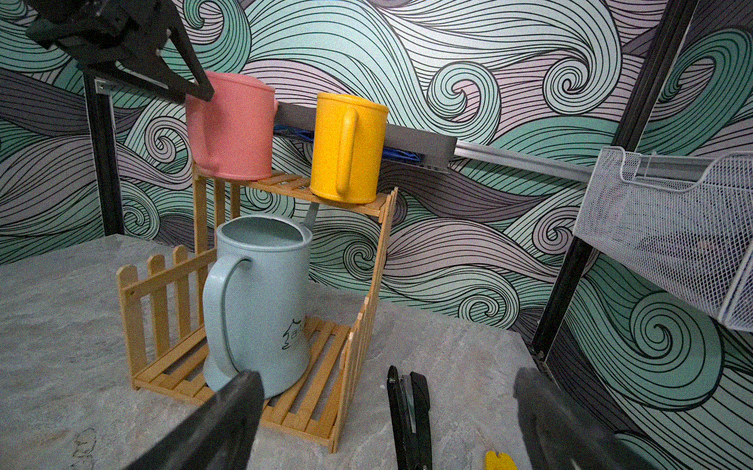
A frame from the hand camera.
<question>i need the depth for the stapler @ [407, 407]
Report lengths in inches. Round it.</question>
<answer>Its depth is about 15 inches.</answer>
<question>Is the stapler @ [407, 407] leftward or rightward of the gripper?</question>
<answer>I'm going with right.</answer>
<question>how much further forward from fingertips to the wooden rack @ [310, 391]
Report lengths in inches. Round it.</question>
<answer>About 7 inches along the axis.</answer>
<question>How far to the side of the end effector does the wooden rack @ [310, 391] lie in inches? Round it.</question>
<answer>Just about 4 inches left.</answer>
